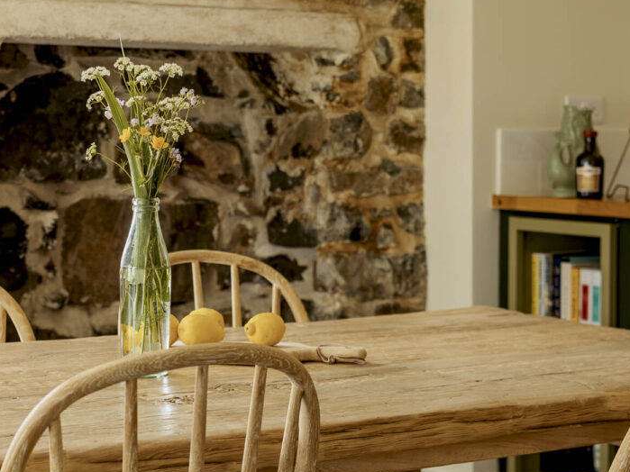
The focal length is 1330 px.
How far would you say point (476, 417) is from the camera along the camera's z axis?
6.22ft

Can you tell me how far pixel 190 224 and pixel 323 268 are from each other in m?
0.45

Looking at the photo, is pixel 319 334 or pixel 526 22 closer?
pixel 319 334

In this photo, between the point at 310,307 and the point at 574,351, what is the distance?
1962mm

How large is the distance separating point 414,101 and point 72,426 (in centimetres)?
272

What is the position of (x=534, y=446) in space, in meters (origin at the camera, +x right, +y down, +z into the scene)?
(0.33, 0.32, 1.99)

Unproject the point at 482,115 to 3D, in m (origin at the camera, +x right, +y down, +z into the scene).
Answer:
(0.52, -0.37, 4.10)

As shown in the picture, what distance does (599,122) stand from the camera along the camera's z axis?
4.29 meters

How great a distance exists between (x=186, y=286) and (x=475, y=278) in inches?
36.8

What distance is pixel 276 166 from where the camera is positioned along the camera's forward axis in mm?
4287

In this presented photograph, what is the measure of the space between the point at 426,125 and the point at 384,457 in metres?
2.56

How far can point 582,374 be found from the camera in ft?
7.11

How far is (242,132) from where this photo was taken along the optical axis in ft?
14.2

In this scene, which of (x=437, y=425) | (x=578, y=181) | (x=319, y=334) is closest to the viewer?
(x=437, y=425)

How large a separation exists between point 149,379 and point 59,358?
239 mm

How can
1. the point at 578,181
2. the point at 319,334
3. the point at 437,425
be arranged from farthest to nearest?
1. the point at 578,181
2. the point at 319,334
3. the point at 437,425

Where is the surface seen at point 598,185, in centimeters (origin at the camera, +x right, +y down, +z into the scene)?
(85, -15, 397)

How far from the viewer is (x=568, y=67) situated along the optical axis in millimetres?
4234

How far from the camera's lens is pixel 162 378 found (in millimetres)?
2136

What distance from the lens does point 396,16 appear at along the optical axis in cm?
423

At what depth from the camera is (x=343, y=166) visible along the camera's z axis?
4226 millimetres

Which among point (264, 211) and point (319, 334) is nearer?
point (319, 334)
